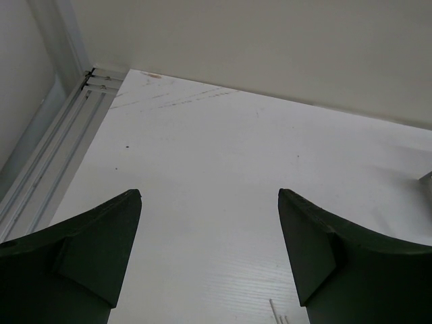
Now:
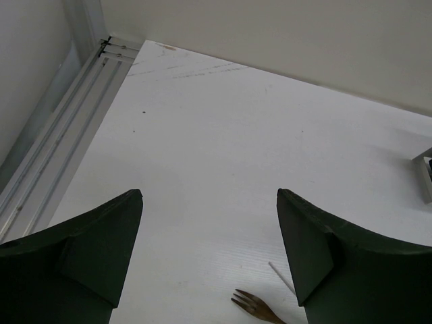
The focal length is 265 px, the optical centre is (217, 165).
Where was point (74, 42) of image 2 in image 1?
[58, 75]
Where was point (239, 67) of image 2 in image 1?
[229, 92]
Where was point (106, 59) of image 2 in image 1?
[89, 91]
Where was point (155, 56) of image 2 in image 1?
[140, 85]
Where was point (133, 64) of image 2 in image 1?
[117, 96]
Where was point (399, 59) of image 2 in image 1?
[395, 74]
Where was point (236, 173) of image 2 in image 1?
[228, 208]
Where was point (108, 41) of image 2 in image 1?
[92, 73]
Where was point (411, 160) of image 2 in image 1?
[418, 181]
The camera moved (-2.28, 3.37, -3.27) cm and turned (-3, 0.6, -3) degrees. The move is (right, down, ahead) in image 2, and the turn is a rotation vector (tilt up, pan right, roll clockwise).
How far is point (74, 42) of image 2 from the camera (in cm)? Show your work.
In image 1: (58, 75)
Lens distortion: small
Corrected for the turn = (58, 75) rotated by (3, -0.6, 3) degrees = (56, 50)
Disparity in x = 56 − 74 = -18 px
Pixels from centre = 56 − 217 = -161 px
Depth = (focal length × move right − pixels from centre × move ahead) ÷ disparity = (265 × (-2.28) − (-161) × (-3.27)) ÷ (-18) = (-604.2 − 526.47) ÷ (-18) = -1130.67 ÷ (-18) = 62.8 cm
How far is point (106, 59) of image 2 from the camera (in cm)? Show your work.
In image 1: (89, 91)
Lens distortion: small
Corrected for the turn = (89, 91) rotated by (3, -0.6, 3) degrees = (88, 69)
Disparity in x = 88 − 106 = -18 px
Pixels from centre = 88 − 217 = -129 px
Depth = (focal length × move right − pixels from centre × move ahead) ÷ disparity = (265 × (-2.28) − (-129) × (-3.27)) ÷ (-18) = (-604.2 − 421.83) ÷ (-18) = -1026.03 ÷ (-18) = 57.0 cm
